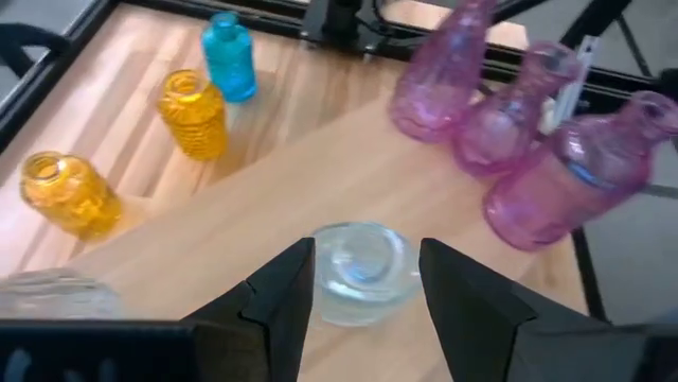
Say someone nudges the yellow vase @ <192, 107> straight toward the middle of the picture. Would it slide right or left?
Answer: Right.
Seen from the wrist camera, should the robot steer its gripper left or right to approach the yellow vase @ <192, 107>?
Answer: Left.
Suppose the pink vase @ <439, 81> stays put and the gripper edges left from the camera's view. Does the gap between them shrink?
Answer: No.
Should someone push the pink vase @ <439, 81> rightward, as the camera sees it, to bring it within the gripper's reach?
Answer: No.
